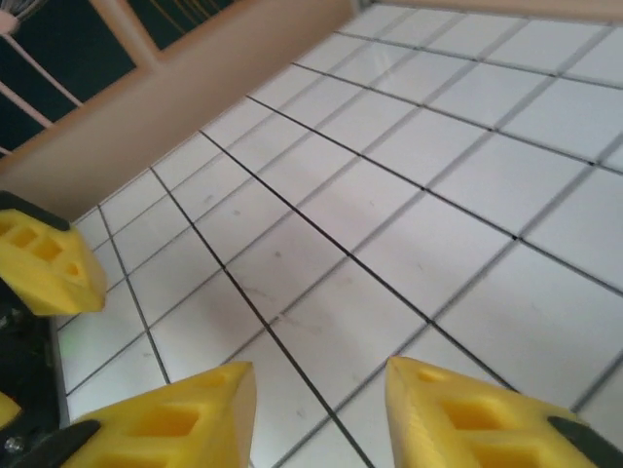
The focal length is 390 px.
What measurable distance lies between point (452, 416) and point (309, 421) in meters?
0.233

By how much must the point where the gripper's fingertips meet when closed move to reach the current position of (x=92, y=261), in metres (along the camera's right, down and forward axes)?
(-0.098, -0.024, 0.075)

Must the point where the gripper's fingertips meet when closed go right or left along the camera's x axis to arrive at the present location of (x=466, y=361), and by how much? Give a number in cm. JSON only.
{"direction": "right", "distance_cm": 10.6}

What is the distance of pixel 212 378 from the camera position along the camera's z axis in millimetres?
81

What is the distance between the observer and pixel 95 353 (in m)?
0.402

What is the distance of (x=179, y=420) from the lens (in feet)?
0.236

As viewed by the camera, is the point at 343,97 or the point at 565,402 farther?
the point at 343,97

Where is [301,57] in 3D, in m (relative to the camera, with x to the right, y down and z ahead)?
(-0.017, -0.318, 0.674)

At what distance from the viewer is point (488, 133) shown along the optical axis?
393mm

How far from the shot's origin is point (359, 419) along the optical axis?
26.7 cm

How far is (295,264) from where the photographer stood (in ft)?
1.239

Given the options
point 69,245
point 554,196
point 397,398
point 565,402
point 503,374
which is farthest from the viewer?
point 554,196

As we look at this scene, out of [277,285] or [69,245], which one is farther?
[277,285]

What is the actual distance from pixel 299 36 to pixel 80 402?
67.8 centimetres

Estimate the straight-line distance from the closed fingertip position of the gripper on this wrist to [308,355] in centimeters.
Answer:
22.7

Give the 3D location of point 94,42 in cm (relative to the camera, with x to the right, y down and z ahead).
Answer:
(-32.2, -29.1, 56.6)

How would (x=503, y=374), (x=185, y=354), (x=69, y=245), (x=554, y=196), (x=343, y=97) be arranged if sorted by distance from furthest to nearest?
1. (x=343, y=97)
2. (x=185, y=354)
3. (x=554, y=196)
4. (x=503, y=374)
5. (x=69, y=245)

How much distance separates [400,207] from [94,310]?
0.283 m

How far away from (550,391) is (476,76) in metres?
0.368

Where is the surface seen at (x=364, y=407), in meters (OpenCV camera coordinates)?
(0.038, 0.119, 0.271)

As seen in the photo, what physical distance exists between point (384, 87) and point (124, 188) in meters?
0.427

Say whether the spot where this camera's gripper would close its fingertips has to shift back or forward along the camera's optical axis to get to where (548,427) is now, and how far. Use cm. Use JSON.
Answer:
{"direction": "back", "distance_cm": 3.3}

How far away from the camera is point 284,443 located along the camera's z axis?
275mm

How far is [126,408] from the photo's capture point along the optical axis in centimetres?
6.9

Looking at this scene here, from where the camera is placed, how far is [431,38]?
1.808 ft

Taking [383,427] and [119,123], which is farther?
[119,123]

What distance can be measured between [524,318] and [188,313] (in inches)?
11.82
